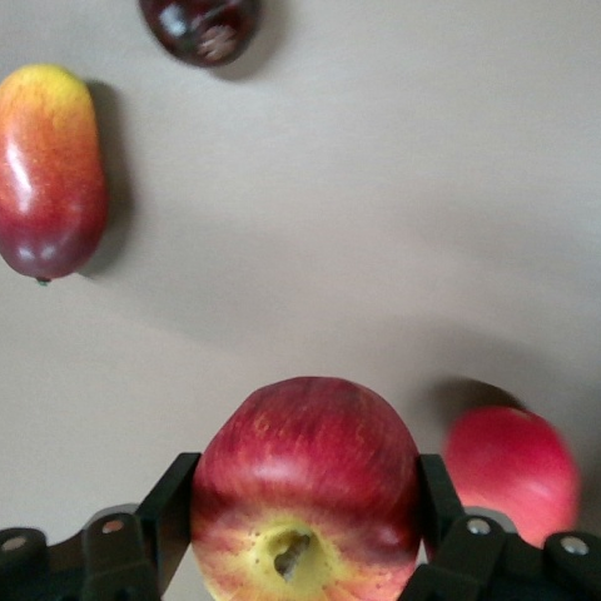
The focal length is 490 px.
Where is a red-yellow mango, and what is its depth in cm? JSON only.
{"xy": [41, 169], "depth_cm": 25.7}
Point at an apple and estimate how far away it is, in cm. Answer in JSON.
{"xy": [307, 481], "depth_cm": 12.5}
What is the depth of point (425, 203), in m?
0.282
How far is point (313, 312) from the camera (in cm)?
31.1
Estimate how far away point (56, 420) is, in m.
0.369
